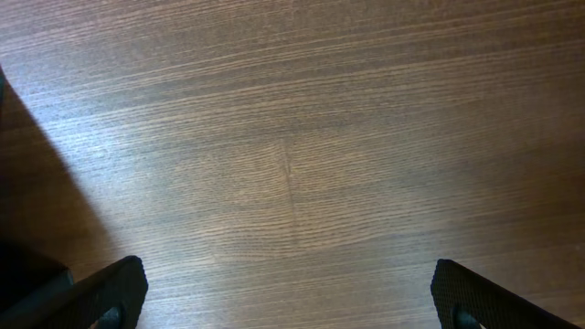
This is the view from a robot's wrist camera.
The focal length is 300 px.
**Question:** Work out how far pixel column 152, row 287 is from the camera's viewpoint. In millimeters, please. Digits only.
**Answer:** 266

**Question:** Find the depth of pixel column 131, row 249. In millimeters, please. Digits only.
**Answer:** 259

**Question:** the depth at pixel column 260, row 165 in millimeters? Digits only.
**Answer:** 246

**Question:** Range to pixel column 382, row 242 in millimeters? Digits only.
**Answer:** 260

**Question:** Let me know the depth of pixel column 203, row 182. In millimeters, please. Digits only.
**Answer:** 248

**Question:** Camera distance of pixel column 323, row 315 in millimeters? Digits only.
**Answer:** 273

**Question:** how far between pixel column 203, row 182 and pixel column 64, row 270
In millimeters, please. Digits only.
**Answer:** 151

